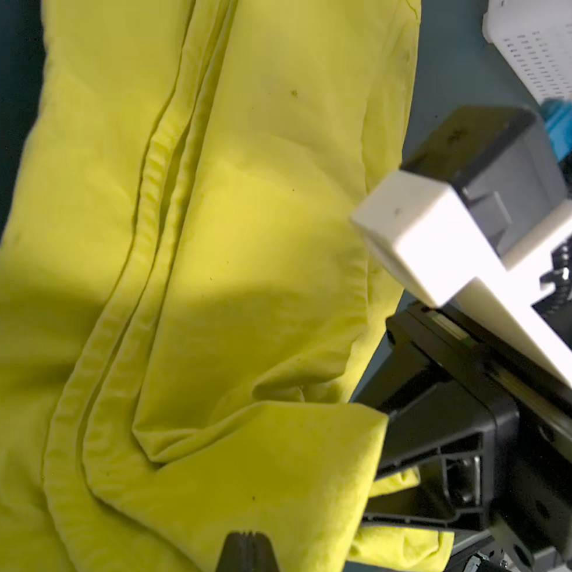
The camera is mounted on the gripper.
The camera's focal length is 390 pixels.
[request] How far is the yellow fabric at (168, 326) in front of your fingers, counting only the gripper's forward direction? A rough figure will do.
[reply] Around 11 centimeters.
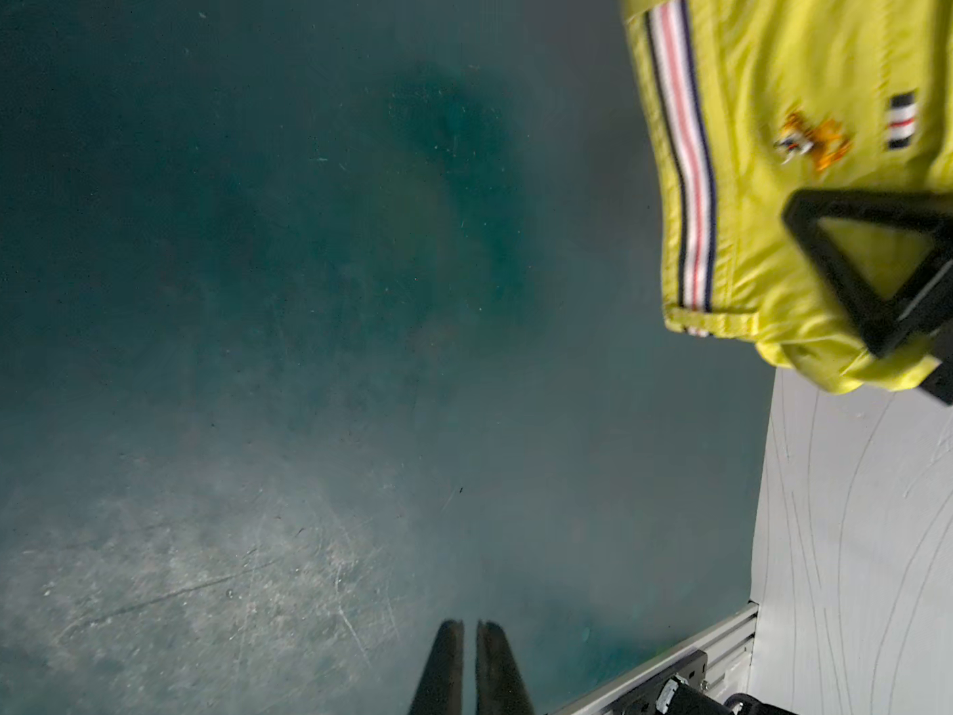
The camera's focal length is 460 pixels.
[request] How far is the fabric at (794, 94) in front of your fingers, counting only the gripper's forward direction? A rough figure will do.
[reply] Around 18 centimeters.
